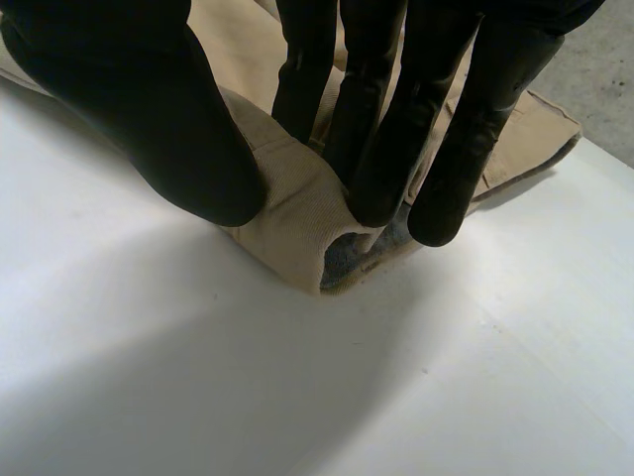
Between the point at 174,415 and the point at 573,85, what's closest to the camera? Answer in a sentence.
The point at 174,415 is closer.
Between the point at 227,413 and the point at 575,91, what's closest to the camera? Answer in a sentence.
The point at 227,413 is closer.
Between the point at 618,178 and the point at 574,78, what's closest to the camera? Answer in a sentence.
The point at 618,178 is closer.
